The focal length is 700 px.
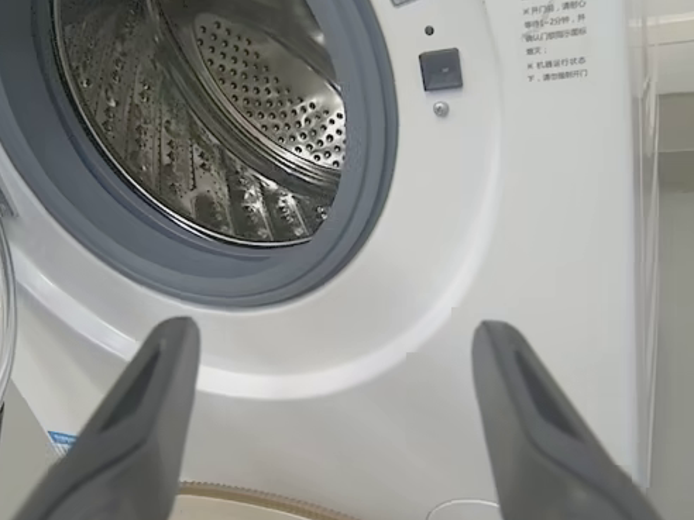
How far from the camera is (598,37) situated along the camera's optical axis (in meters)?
0.312

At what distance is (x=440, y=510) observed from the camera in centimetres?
53.7

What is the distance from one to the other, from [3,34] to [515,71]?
0.350 metres

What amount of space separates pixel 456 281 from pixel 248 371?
0.666 feet

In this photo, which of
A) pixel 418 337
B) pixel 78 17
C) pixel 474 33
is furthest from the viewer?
pixel 78 17

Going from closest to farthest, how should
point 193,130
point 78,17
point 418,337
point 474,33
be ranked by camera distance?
point 474,33, point 418,337, point 78,17, point 193,130

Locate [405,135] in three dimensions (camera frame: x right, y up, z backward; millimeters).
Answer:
(32, 70, -393)

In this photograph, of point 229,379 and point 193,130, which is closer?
point 229,379

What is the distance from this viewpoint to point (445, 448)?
49.7 centimetres

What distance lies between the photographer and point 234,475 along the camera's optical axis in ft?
2.007

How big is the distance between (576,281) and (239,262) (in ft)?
0.829

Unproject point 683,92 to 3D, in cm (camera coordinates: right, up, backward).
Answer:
(53.1, 26.5, -111.2)

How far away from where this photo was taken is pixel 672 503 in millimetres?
610

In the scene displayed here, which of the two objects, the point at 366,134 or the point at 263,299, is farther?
the point at 263,299

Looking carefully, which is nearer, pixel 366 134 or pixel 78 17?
pixel 366 134

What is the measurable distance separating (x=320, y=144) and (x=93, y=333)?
0.332 meters

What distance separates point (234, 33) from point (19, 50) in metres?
0.290

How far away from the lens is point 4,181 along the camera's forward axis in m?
0.528

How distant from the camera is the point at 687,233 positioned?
964 mm

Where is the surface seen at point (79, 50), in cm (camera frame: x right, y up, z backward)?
(-22.6, 17.6, -56.7)

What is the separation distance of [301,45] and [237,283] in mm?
314

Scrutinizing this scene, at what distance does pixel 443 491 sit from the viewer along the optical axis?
0.523 m

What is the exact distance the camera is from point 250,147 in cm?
79.7
